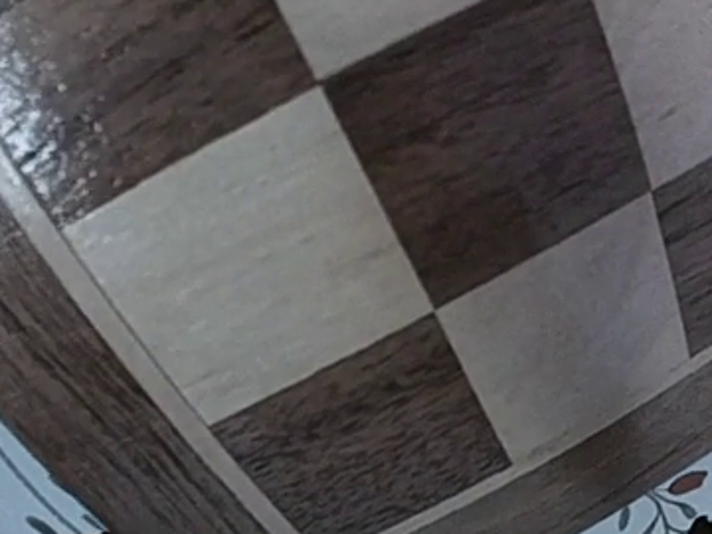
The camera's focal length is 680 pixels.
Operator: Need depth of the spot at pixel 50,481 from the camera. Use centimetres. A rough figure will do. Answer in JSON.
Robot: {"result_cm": 11}
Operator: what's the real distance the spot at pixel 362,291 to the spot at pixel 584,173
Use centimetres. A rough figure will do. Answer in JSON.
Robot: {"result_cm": 3}
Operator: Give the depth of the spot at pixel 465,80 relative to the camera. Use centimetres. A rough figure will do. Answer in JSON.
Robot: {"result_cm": 7}
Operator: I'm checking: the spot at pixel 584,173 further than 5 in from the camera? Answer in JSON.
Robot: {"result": false}
